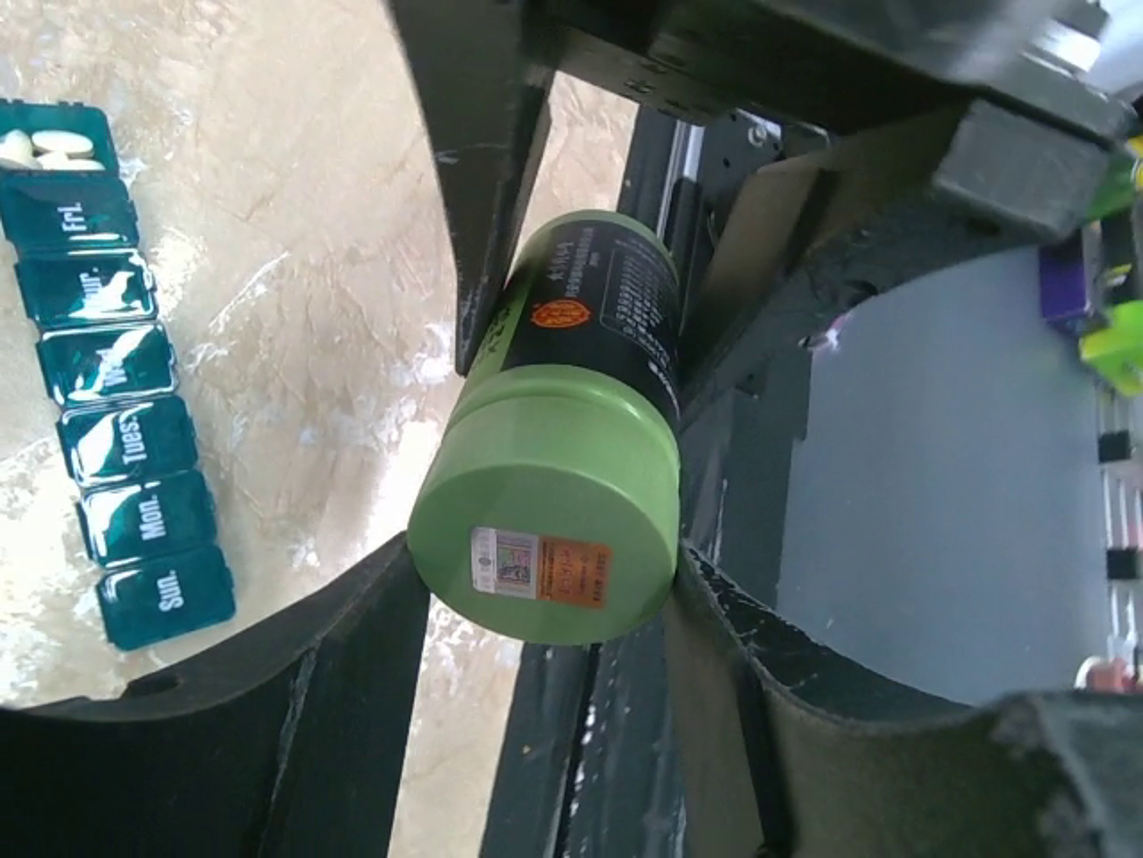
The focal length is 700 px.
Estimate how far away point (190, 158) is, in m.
0.30
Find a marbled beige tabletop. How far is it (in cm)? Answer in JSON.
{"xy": [306, 269], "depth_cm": 31.4}
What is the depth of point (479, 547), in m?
0.12
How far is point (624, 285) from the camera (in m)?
0.16
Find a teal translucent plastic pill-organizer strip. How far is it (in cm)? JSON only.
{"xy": [116, 449], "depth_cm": 24.3}
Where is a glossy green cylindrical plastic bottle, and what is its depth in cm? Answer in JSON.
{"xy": [590, 342], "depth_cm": 14.1}
